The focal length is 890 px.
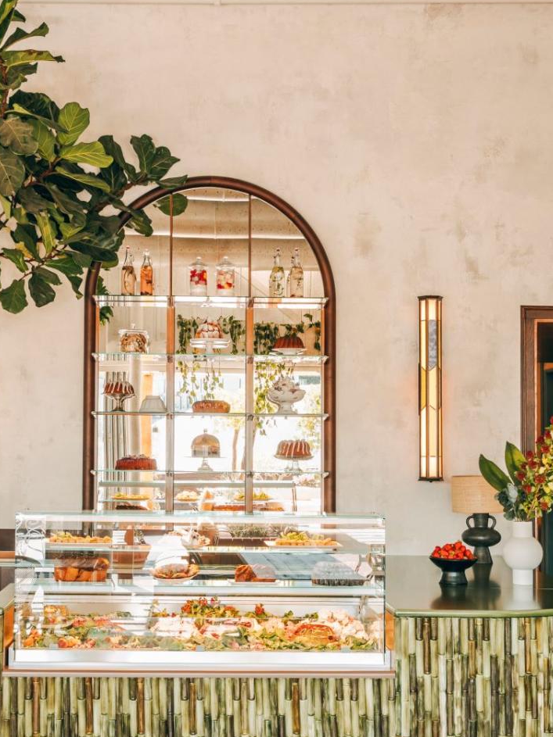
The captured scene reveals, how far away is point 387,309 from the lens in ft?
18.2

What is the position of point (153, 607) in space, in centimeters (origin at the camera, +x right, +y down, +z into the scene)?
(-51, 99, 363)

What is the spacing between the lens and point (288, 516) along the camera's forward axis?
11.5 feet

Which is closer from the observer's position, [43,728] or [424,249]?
[43,728]

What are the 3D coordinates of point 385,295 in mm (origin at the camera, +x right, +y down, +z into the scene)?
(678, -453, 5539)

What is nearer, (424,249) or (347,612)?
(347,612)

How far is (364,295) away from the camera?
554 centimetres

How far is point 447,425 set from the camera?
5.51 m

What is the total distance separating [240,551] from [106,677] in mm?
746

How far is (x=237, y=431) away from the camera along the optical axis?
5.44 m

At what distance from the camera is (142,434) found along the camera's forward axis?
542 cm

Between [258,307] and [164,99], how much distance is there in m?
1.43

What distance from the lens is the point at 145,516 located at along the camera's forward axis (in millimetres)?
3533

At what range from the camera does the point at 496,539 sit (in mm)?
4591

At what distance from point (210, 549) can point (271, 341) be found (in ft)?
6.99

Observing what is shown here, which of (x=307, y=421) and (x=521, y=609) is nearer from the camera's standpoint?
(x=521, y=609)

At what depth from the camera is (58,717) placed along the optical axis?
11.8ft

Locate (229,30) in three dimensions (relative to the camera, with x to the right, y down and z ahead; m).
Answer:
(-0.29, -2.11, 5.60)

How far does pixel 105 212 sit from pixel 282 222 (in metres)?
1.11

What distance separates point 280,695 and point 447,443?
2340 millimetres

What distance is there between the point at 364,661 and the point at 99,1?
425 cm
